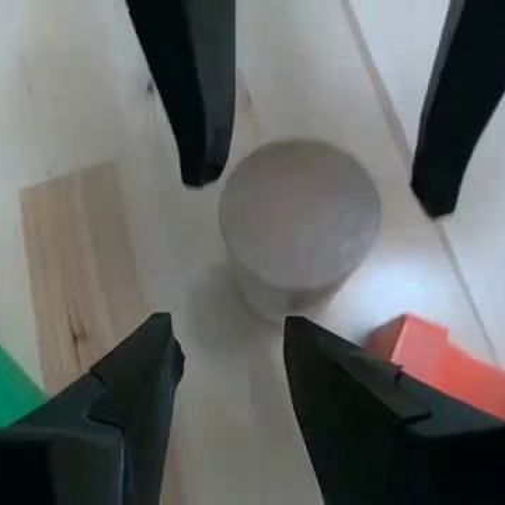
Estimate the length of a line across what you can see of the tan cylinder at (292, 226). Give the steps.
Real span ≈ 2.9 cm
Opposite edges: (227, 246), (379, 201)
Apparent span = √((379 − 227)² + (246 − 201)²) = 159 px
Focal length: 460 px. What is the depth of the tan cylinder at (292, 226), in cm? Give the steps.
Depth = focal length × real span / apparent span = 460 × 2.9 / 159 = 8.4 cm
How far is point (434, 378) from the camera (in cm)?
10.3
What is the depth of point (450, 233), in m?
0.136
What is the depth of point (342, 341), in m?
0.089
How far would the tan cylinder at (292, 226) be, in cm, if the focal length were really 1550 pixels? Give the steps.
Depth = focal length × real span / apparent span = 1550 × 2.9 / 159 = 28.3 cm
